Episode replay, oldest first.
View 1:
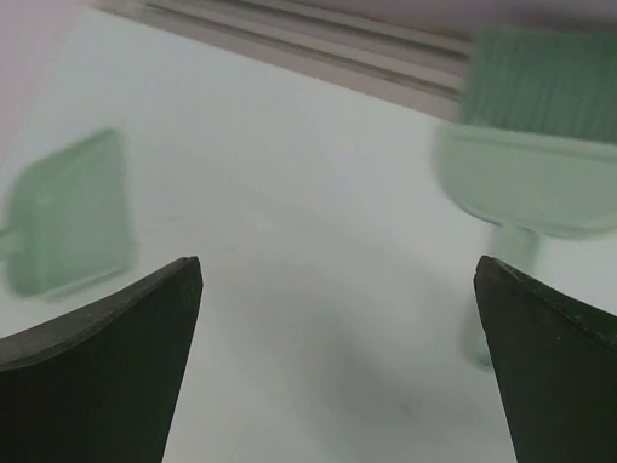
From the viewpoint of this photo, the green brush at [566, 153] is 25 cm away.
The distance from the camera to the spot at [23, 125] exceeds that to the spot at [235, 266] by 19 cm.
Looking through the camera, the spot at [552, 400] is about 10 cm away.
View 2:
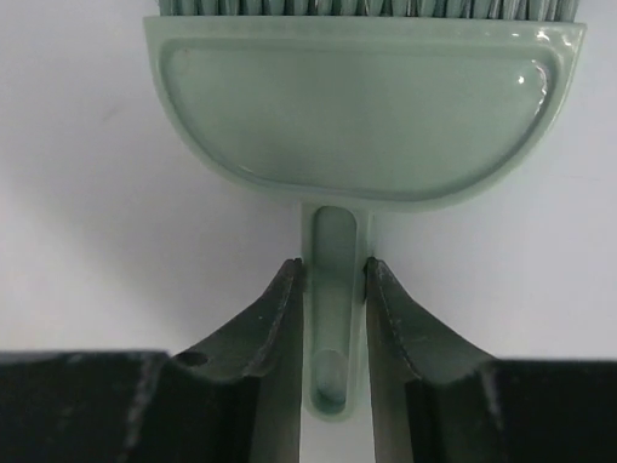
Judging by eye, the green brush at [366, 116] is 11 cm from the camera.
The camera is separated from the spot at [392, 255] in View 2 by 15 cm.
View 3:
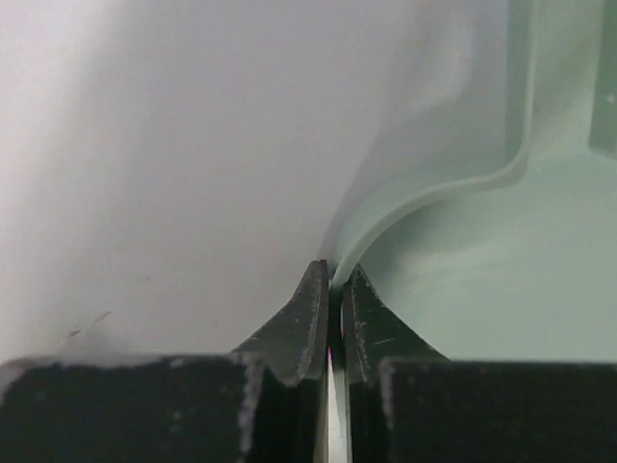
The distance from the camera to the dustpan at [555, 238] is 15 cm.
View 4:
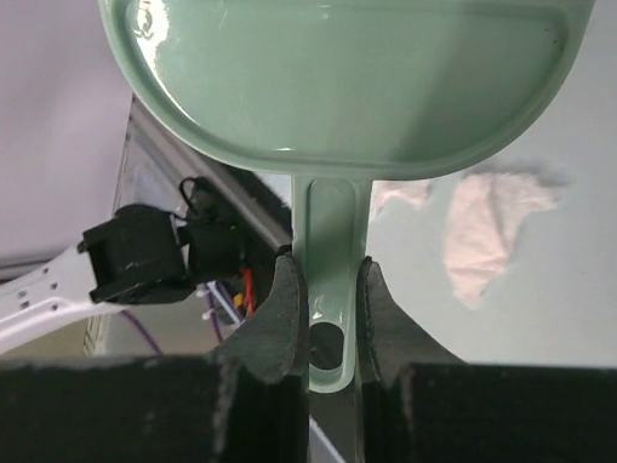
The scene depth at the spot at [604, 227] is 26 cm.
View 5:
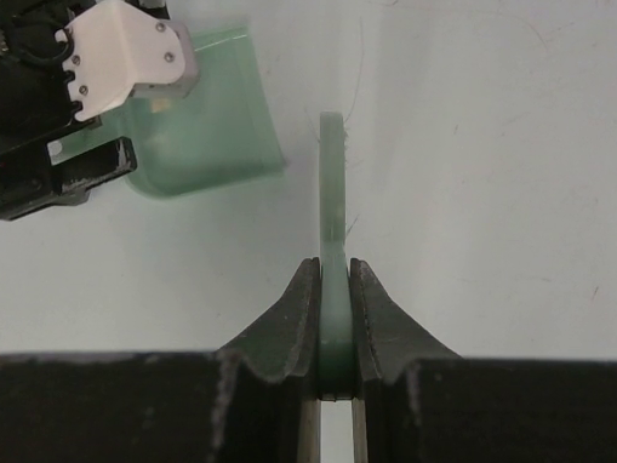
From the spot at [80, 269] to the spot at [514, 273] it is 36 cm.
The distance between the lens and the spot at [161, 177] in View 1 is 41 cm.
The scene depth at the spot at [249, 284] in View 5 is 40 cm.
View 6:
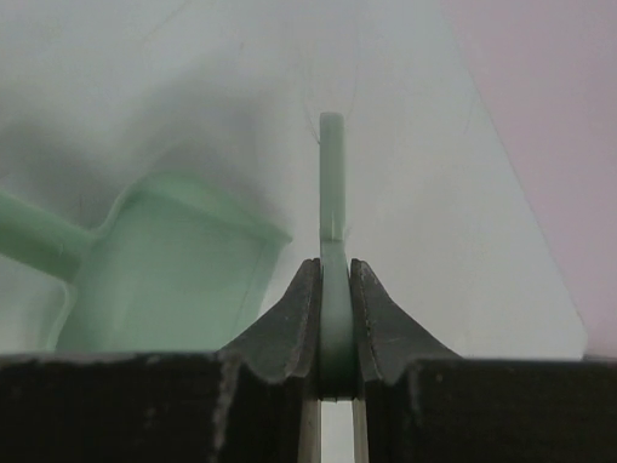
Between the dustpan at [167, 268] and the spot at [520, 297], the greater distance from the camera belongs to the spot at [520, 297].
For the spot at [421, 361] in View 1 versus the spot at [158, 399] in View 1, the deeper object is the spot at [421, 361] in View 1.
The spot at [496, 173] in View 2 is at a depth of 11 cm.
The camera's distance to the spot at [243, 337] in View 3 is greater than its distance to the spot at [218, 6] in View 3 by 3 cm.
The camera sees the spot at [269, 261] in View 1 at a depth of 33 cm.
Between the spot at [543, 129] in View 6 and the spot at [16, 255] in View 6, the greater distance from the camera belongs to the spot at [543, 129] in View 6.
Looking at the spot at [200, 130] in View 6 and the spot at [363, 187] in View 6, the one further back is the spot at [363, 187] in View 6.
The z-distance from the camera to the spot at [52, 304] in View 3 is 15 cm.
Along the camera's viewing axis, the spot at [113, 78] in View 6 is 28 cm out.
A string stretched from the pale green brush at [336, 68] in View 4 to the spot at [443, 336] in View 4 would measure 28 cm.
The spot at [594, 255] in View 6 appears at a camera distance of 62 cm.
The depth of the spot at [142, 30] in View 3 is 12 cm.
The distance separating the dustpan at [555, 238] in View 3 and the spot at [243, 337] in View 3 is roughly 11 cm.
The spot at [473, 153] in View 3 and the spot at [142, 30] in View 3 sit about 10 cm from each other.
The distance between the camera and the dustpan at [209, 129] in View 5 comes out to 41 cm.
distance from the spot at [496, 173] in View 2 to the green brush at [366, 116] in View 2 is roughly 3 cm
